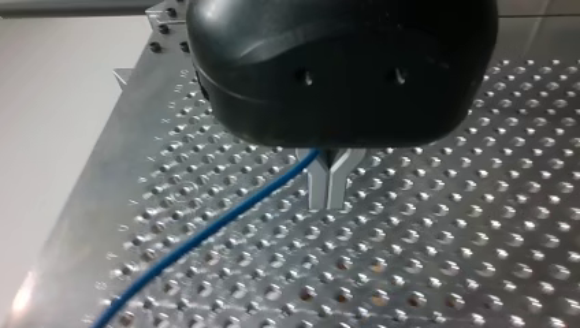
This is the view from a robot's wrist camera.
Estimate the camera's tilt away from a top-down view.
40 degrees.
